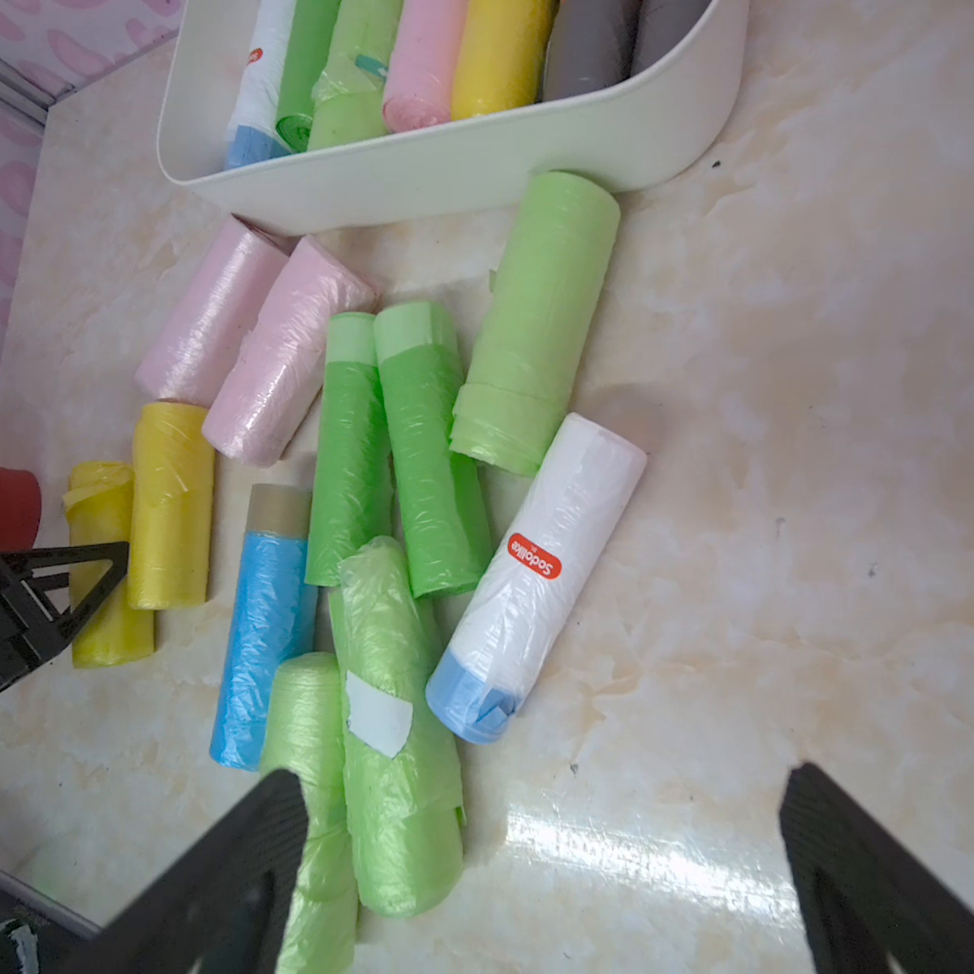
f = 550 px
Are my fingertips within 12 inches of the red label at pixel 545,549?
Yes
